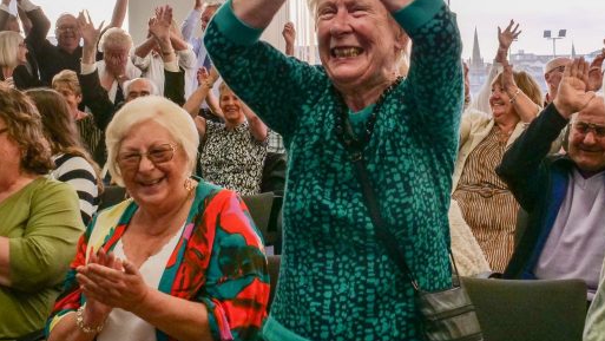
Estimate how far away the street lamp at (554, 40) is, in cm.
898.4
